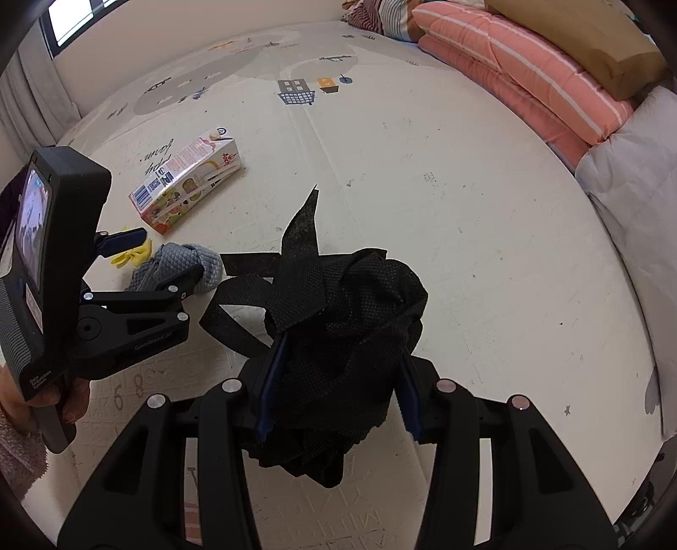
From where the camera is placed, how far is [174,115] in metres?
0.326

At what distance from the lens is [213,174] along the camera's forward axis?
0.745 ft

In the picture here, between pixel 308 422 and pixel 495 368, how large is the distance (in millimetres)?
153

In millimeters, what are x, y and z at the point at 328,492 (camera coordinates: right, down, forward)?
(-6, 151, 132)

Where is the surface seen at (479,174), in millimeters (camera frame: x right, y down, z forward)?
(161, -111, 252)

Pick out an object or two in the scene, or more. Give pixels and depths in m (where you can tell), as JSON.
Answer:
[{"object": "grey cloth", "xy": [173, 264], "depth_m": 0.176}, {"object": "crumpled black non-woven bag", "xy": [347, 305], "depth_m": 0.102}, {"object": "cream play mat", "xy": [423, 169], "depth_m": 0.252}, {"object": "pale grey duvet", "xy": [635, 191]}]

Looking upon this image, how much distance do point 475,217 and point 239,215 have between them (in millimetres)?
227

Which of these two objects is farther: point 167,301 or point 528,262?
point 528,262

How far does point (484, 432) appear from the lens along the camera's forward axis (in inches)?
2.41

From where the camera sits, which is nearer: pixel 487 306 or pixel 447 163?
pixel 487 306

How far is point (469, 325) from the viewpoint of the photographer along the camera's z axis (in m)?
0.181

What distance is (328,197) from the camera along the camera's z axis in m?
0.235

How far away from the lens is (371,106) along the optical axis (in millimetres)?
310

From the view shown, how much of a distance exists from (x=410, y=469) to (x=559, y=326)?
0.597 feet

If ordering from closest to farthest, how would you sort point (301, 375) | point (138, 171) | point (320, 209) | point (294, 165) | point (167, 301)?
point (301, 375), point (167, 301), point (320, 209), point (294, 165), point (138, 171)

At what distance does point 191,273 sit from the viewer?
17.4 centimetres

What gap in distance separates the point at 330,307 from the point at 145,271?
0.194 meters

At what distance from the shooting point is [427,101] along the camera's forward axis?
32.4 cm
